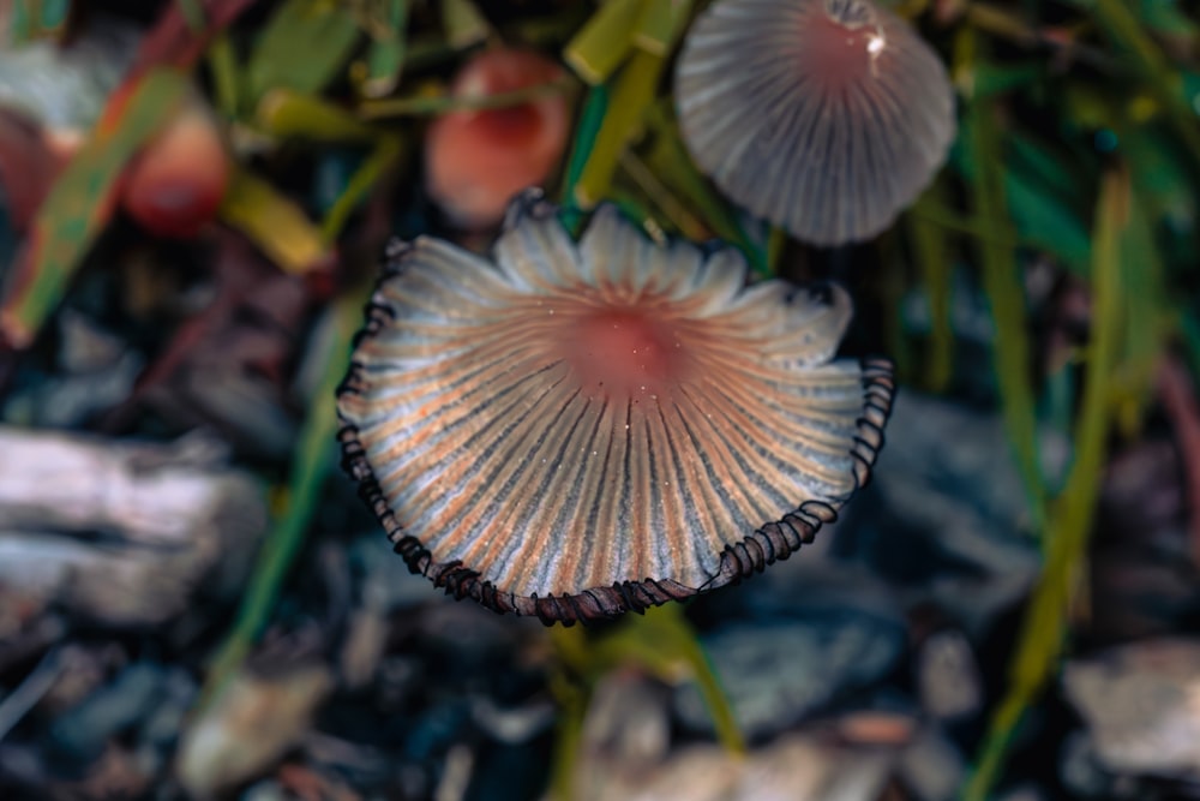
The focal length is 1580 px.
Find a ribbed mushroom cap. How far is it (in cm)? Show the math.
Location: (603, 417)
Endpoints: (339, 407), (881, 422)
Span in the image = √((881 − 339)² + (422 − 407)²) = 542 px
Physical span ≈ 2.3 cm
Depth = focal length × physical span / span in the image = 1580 × 2.3 / 542 = 6.7 cm
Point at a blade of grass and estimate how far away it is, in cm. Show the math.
Location: (1006, 303)
Endpoints: (977, 97), (1038, 530)
Span in the image = √((1038 − 977)² + (530 − 97)²) = 437 px
Physical span ≈ 2.4 cm
Depth = focal length × physical span / span in the image = 1580 × 2.4 / 437 = 8.7 cm
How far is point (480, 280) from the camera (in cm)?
7.0
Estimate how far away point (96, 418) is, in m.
0.092
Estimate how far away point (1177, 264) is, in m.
0.092
